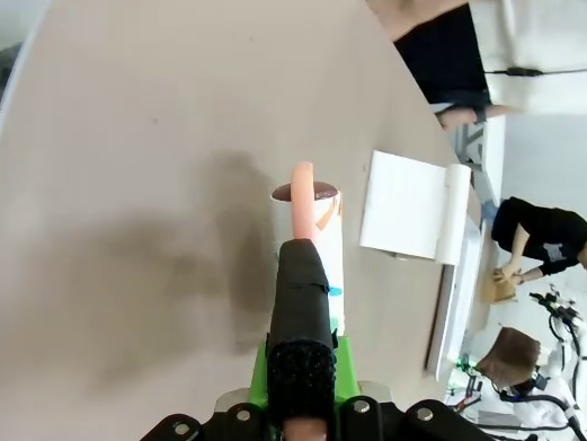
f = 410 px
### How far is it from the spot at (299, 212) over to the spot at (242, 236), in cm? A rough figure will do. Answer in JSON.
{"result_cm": 7}

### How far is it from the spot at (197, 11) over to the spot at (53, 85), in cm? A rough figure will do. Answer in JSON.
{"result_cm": 10}

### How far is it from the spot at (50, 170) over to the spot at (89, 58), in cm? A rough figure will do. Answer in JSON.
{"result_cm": 6}

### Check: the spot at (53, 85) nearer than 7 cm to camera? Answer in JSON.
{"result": false}

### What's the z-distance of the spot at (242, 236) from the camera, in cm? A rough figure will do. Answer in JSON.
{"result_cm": 27}

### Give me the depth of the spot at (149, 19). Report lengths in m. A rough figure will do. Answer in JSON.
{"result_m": 0.19}

